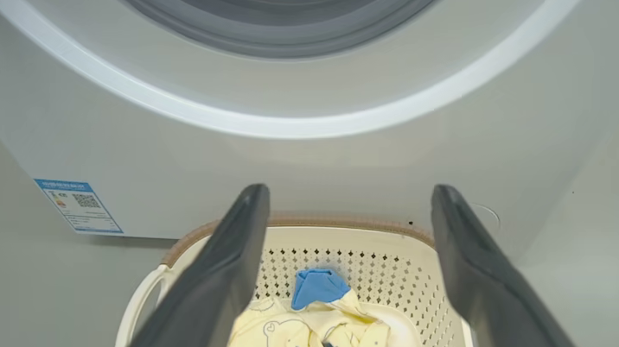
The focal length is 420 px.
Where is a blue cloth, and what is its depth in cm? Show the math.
Pixel: (322, 286)
Opposite edges: (293, 292), (341, 279)
Span in pixels = √((341 − 293)² + (292 − 279)²) = 50 px
Actual span ≈ 5.7 cm
Distance from the camera = focal length × actual span / span in pixels = 420 × 5.7 / 50 = 47.9 cm
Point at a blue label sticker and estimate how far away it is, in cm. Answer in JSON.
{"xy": [72, 195], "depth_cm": 49.6}
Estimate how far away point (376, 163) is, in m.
0.425
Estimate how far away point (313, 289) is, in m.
0.484
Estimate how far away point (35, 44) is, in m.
0.339
